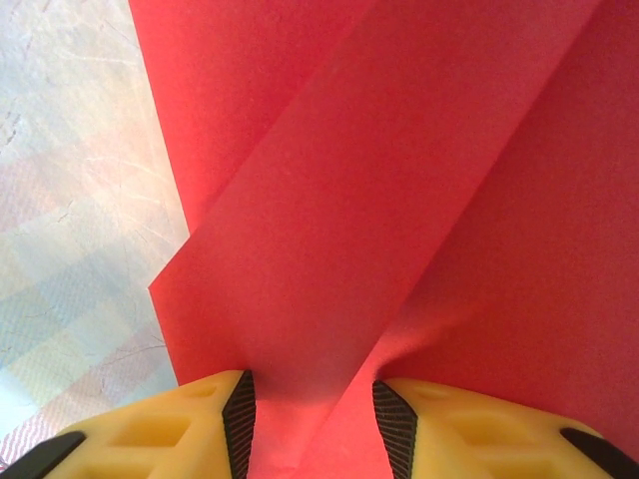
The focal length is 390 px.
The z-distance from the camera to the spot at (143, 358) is 148 mm.
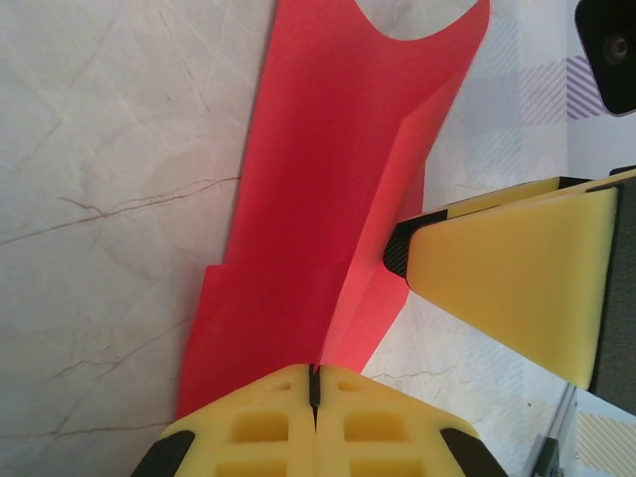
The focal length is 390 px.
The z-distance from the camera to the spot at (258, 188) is 102 mm.
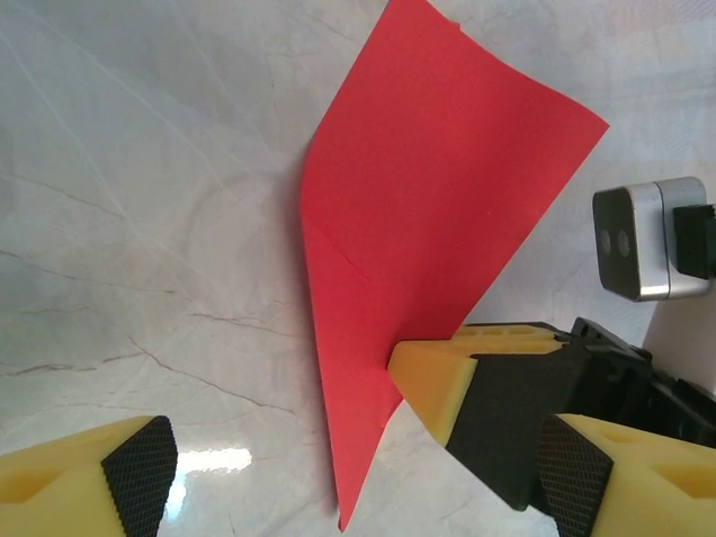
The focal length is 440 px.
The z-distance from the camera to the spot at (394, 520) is 210 mm.
